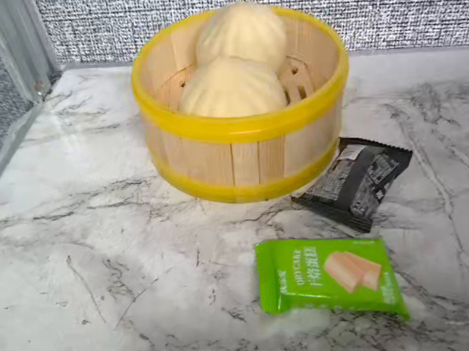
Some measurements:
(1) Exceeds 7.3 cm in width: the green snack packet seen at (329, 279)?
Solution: No
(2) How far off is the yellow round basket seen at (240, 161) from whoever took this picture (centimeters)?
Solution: 25.9 cm
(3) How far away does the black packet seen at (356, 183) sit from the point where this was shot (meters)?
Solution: 0.257 m
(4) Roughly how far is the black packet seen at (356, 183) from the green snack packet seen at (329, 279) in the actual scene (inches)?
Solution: 2.7 in
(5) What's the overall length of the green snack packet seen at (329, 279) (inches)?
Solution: 3.0 in
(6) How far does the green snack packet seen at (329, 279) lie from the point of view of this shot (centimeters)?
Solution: 22.3 cm
